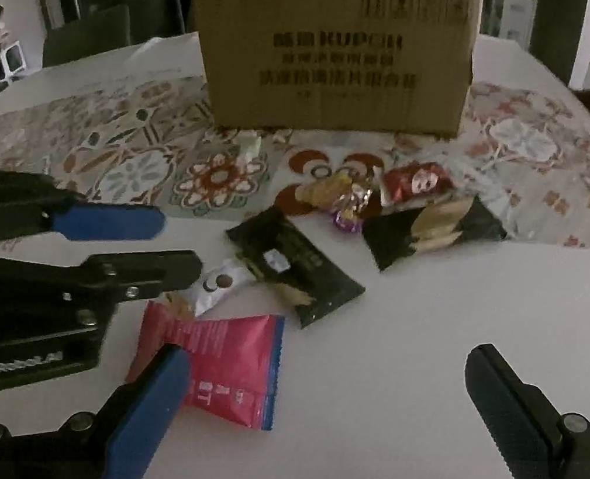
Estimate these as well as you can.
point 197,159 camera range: 12.1 inches
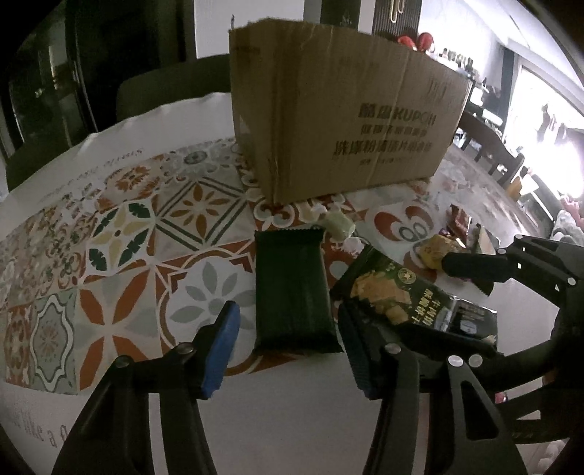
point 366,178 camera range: 8.0 inches
